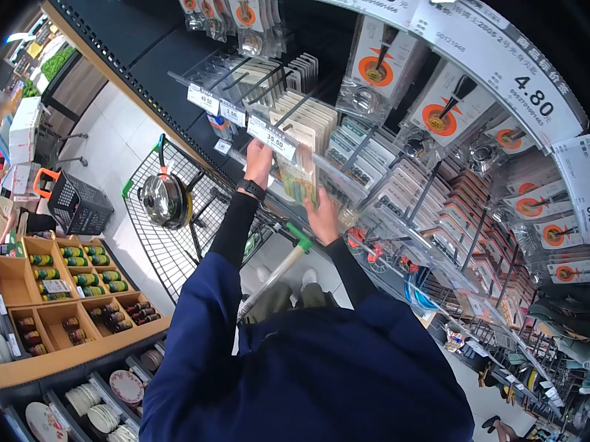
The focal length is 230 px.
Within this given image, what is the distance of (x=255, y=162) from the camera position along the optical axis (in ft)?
1.429

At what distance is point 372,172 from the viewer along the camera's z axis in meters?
0.384

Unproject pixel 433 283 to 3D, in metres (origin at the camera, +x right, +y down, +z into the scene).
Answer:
(0.621, 0.277, 0.861)

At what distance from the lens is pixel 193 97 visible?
386mm

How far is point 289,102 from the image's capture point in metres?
0.397

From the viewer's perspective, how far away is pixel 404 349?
29.8 cm

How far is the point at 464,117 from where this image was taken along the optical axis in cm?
17.1

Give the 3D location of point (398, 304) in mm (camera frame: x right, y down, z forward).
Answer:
(206, 166, 399)

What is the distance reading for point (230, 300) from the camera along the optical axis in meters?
0.389

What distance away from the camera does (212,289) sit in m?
0.370

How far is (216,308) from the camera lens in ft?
1.168
